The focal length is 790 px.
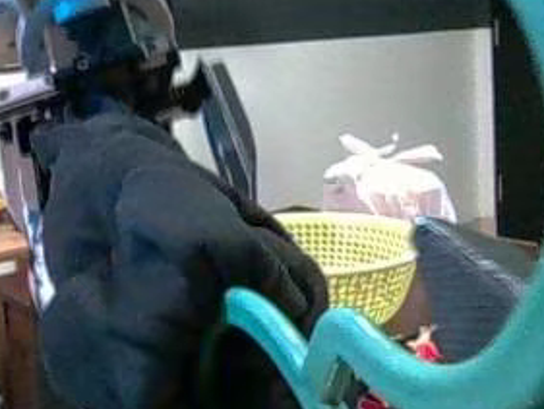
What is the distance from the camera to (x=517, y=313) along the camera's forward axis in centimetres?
8.2

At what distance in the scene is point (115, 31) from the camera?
0.913 ft

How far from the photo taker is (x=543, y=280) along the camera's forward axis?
0.255 feet

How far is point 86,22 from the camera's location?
27.6cm

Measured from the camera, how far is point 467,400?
8.7cm

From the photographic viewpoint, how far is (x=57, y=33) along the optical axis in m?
0.281

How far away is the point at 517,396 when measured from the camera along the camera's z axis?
3.13 inches

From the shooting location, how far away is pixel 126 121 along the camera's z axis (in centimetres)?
24.8
